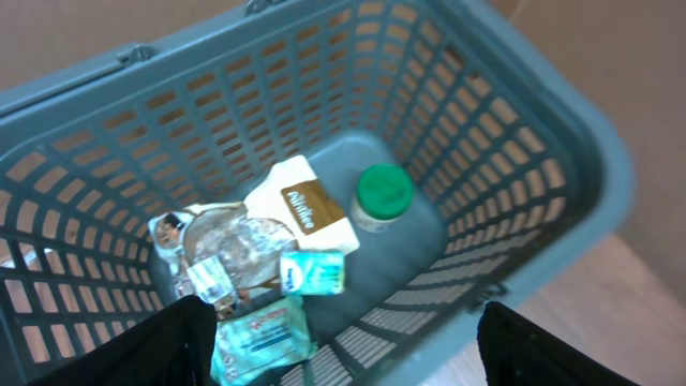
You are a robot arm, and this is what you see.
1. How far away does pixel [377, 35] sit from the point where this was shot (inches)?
14.3 inches
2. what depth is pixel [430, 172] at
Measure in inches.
17.8 inches
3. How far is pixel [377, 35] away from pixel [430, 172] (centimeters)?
18.1 centimeters
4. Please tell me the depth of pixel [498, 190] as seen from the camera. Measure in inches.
14.2 inches
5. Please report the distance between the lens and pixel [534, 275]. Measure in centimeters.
21.2 centimeters
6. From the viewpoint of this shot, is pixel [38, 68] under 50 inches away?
Yes
